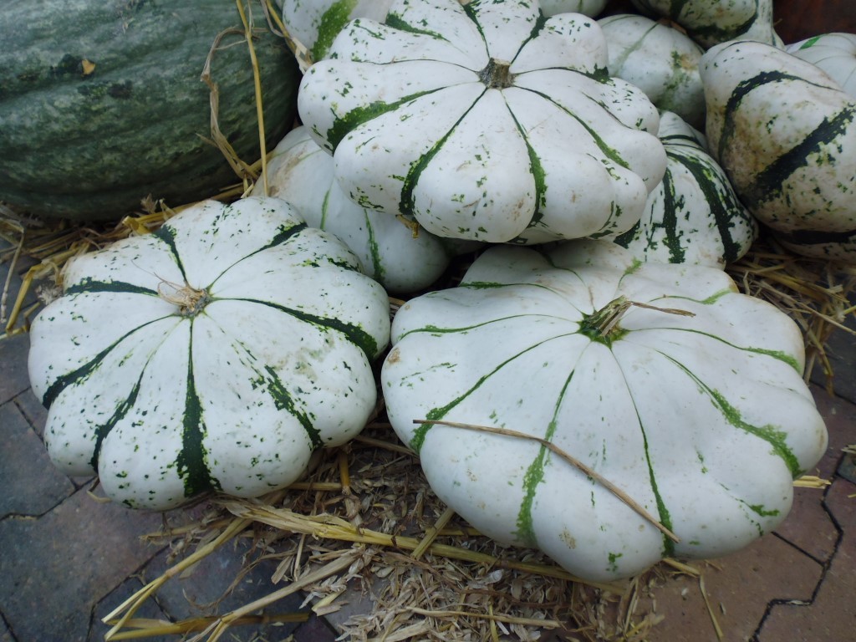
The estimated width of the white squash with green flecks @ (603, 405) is 240 mm.
